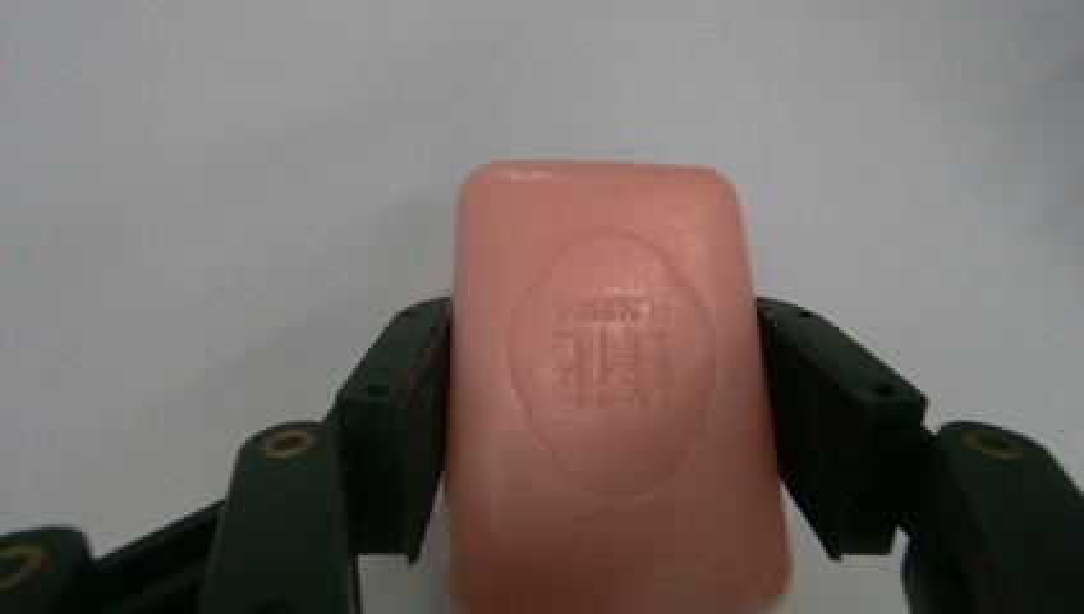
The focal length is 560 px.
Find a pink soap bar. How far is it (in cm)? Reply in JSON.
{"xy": [619, 385], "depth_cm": 7.3}
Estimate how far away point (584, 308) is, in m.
0.08
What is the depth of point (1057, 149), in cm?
16.7
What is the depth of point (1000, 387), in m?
0.14
